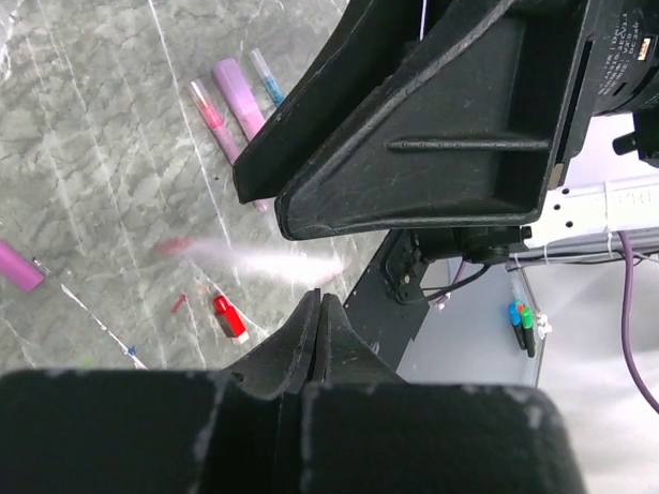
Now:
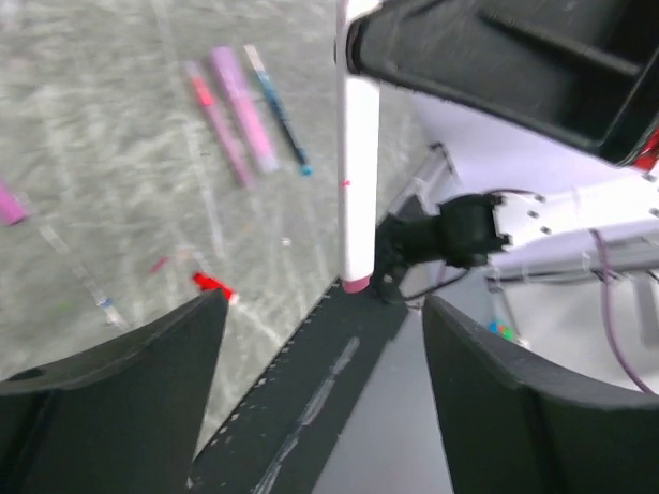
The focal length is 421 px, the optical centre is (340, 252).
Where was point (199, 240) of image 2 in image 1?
[217, 271]
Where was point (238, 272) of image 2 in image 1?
[257, 297]
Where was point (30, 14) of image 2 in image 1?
[24, 57]
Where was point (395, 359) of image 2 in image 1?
[417, 357]
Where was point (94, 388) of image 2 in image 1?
on the gripper
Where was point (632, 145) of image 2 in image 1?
moved
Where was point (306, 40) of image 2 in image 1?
[314, 32]
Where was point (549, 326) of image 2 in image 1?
[568, 300]
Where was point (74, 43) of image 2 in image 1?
[73, 81]
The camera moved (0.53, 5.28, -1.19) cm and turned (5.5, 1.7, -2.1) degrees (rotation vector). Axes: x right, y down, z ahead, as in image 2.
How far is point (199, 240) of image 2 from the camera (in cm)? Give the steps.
Same point in image 1: (217, 271)
Lens distortion: small
Without the rotation = (217, 271) rotated by (-5.5, -1.7, 2.1) degrees = (201, 307)
Parallax in y = 307 - 240 = 67 px
Pixels from centre = 307 - 252 = 55 px
Depth = (focal length * move down - pixels from centre * move ahead) / parallax = (421 * 5.28 - 55 * (-1.19)) / 67 = (2222.88 - (-65.45)) / 67 = 2288.33 / 67 = 34.2 cm
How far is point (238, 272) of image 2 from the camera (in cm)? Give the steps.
Same point in image 1: (257, 297)
Lens distortion: small
Without the rotation = (257, 297) rotated by (-5.5, -1.7, 2.1) degrees = (240, 335)
Parallax in y = 335 - 272 = 63 px
Pixels from centre = 335 - 252 = 83 px
Depth = (focal length * move down - pixels from centre * move ahead) / parallax = (421 * 5.28 - 83 * (-1.19)) / 63 = (2222.88 - (-98.77)) / 63 = 2321.65 / 63 = 36.9 cm
